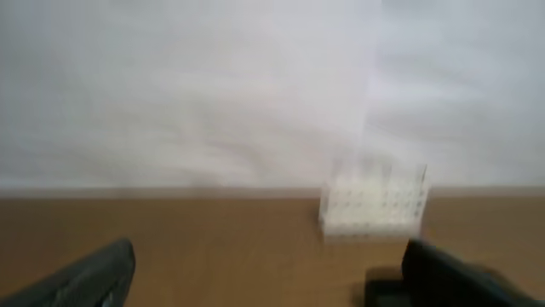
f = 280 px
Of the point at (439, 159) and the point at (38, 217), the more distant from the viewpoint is the point at (439, 159).
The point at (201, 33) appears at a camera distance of 54.6 cm.
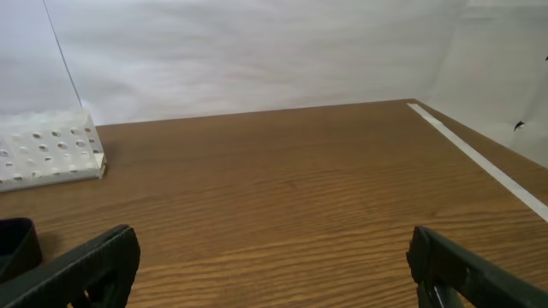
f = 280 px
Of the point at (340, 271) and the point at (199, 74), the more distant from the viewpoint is the point at (199, 74).
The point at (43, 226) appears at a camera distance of 33.4 cm.
